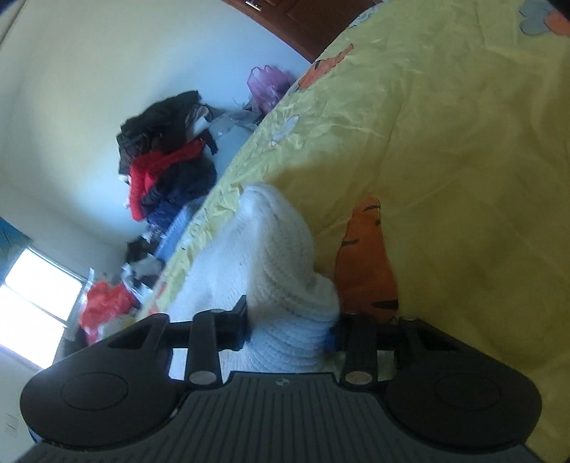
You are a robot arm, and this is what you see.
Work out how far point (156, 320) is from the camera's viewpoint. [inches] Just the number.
3.2
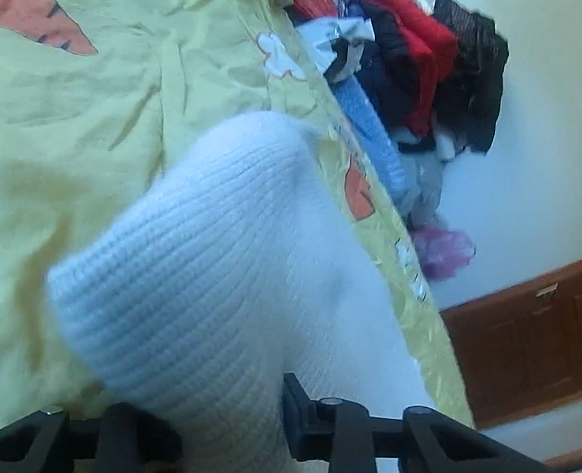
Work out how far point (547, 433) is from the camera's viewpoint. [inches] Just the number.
71.6
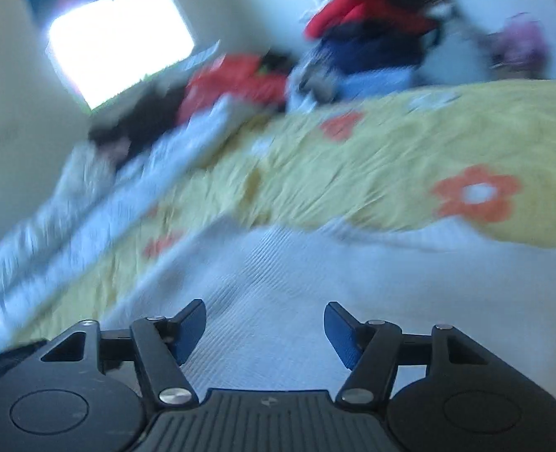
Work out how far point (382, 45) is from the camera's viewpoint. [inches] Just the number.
48.8
